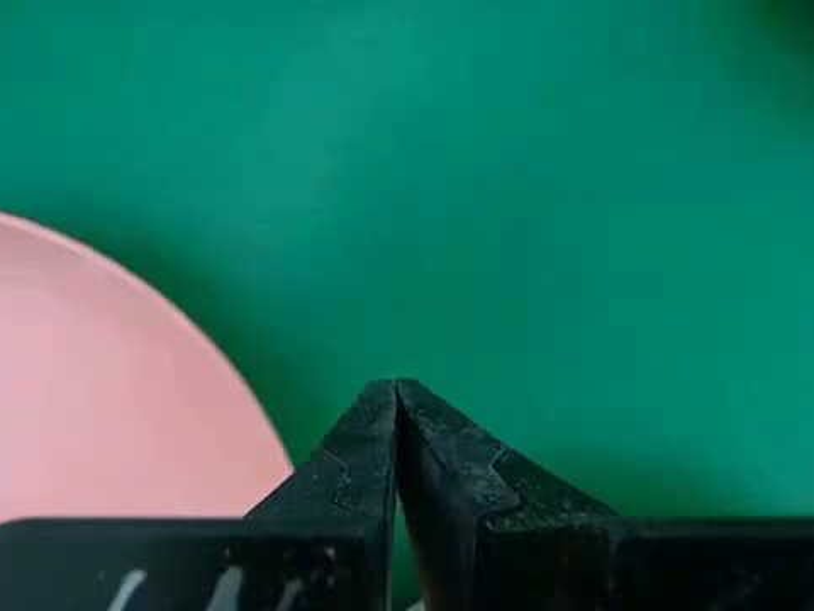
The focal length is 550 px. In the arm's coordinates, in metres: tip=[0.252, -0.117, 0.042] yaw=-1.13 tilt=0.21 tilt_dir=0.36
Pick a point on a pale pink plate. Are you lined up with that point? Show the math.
Pale pink plate: at (16, 391)
Where the gripper would land: (374, 353)
Gap right in the image ≈ -0.104 m
Gap up in the image ≈ -0.011 m
Image right, in the arm's axes = (cos(yaw), sin(yaw)) = (cos(-1.13), sin(-1.13)) = (0.427, -0.904)
Image up, in the arm's axes = (-sin(yaw), cos(yaw)) = (0.904, 0.427)
Move = gap right × image right + gap up × image up = -0.104 × (0.427, -0.904) + (-0.011) × (0.904, 0.427) = (-0.054, 0.089) m
Target = tip + move = (0.252, -0.117) + (-0.054, 0.089) = (0.198, -0.028) m
Length of the move = √((-0.054)² + 0.089²) = 0.104 m
Lined up (within 0.02 m)? 0.104 ≥ 0.02, so no
